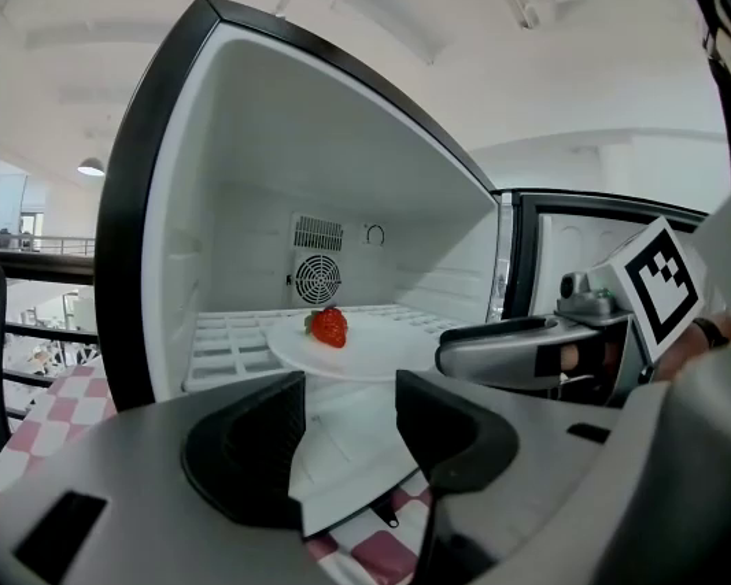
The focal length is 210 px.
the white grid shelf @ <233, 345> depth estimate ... 6 inches
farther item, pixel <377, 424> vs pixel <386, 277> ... Pixel <386, 277>
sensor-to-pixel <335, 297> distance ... 14 inches
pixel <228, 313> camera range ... 9 inches
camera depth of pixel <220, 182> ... 8 inches
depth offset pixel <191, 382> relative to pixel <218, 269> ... -6 inches
